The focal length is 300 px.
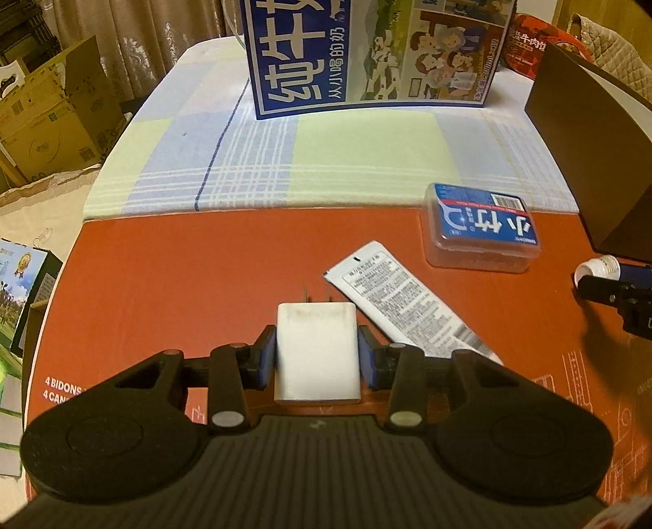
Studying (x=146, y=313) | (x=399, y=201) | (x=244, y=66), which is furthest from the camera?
(x=244, y=66)

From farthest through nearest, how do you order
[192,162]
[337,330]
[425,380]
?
[192,162] > [337,330] > [425,380]

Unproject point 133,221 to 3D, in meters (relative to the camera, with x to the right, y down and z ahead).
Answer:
(-0.154, -0.031, 0.220)

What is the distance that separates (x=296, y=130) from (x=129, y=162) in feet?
0.57

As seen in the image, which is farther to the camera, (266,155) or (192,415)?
(266,155)

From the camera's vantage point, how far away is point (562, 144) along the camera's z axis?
24.1 cm

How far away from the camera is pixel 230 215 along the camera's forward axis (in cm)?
22.0

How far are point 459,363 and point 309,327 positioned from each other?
0.245ft

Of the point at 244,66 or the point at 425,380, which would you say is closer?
the point at 425,380

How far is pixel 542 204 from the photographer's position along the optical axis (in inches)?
8.78

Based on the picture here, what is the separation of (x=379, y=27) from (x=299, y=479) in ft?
1.00

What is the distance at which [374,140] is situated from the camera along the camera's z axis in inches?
10.33

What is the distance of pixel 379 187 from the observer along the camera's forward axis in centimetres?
23.1

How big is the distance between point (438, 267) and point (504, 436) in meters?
0.16

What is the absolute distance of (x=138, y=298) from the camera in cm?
18.4

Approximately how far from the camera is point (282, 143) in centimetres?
26.0

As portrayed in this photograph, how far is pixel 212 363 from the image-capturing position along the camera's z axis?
0.289 ft

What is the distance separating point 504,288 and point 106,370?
276mm

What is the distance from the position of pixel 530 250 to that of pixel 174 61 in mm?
1579

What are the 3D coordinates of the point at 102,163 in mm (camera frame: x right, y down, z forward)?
(-700, -309, 774)

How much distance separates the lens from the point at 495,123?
0.954 feet

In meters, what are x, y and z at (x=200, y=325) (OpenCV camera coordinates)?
(-0.072, 0.041, 0.175)

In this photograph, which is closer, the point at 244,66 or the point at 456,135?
the point at 456,135
